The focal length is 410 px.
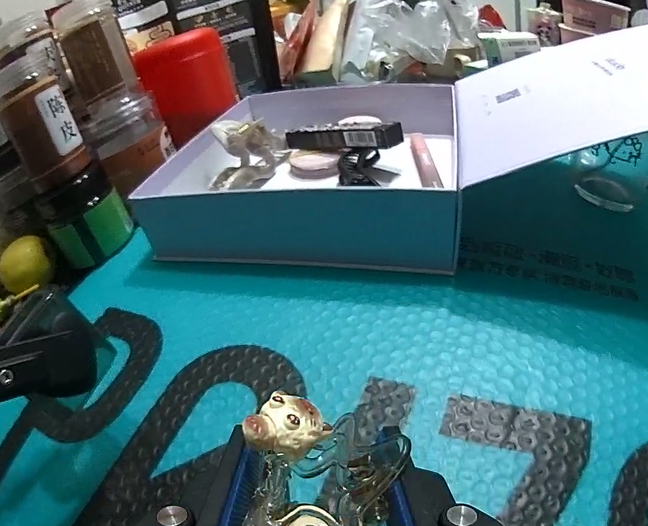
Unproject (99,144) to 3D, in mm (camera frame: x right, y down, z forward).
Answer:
(-199, -114, 321)

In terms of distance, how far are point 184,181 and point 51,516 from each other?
0.275m

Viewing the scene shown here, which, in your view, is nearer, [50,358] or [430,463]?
[50,358]

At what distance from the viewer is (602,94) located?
0.629 ft

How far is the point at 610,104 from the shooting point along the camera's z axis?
17.8cm

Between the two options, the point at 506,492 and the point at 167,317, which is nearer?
the point at 506,492

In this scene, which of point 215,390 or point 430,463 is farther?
point 215,390

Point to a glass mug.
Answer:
[625,168]

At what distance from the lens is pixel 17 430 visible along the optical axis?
189 millimetres

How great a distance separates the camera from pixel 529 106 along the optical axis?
0.749 ft

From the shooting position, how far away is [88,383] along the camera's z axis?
140 mm

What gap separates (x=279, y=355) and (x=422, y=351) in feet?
0.245

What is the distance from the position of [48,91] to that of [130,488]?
0.304 m

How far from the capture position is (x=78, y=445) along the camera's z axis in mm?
178

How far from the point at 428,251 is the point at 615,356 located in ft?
0.403

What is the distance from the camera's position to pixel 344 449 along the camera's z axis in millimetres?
96

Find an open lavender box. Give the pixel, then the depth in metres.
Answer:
(299, 228), 0.250 metres

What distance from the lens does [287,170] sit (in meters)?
0.378

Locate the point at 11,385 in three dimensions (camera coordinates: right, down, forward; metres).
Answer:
(-0.103, 0.035, 0.101)
